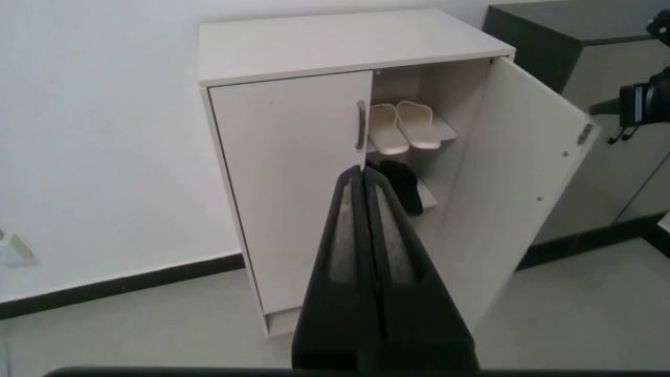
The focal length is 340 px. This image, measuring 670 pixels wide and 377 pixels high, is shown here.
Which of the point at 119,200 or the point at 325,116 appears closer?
the point at 325,116

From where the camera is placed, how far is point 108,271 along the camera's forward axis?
1036mm

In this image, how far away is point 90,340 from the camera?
3.286 ft

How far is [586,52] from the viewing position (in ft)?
2.092

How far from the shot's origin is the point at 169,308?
42.29 inches

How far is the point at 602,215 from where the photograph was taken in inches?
46.09

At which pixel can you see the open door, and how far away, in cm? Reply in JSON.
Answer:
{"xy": [529, 157], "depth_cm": 62.2}

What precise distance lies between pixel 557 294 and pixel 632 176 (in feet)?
1.518

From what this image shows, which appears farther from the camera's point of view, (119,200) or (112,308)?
(112,308)

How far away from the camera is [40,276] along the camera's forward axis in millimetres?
980

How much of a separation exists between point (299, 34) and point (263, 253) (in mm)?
441

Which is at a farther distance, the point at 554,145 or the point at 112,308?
the point at 112,308

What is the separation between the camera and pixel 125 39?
0.660 meters

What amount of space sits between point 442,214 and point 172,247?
0.805 metres

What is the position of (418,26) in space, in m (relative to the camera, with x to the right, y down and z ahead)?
(0.165, -0.325, 0.666)

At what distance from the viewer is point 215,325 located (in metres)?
1.045

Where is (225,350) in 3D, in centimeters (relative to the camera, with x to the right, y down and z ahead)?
(-31.6, 45.9, 99.7)

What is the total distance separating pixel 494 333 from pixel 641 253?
2.678 ft
